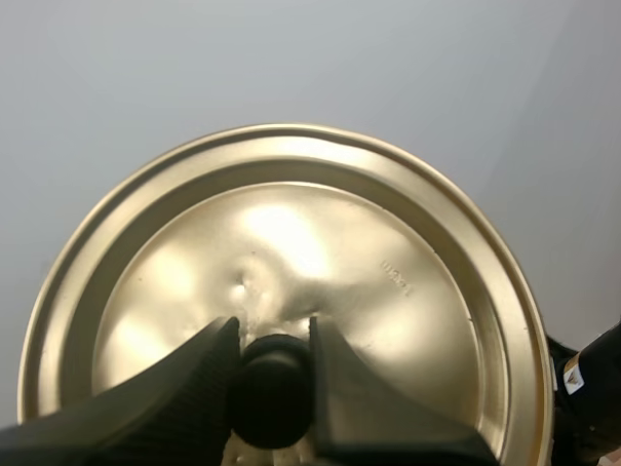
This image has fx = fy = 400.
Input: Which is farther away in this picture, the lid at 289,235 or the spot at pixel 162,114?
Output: the spot at pixel 162,114
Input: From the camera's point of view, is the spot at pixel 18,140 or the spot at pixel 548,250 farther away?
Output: the spot at pixel 548,250
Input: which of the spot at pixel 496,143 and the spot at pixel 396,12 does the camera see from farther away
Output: the spot at pixel 496,143
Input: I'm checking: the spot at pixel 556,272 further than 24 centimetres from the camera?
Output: yep
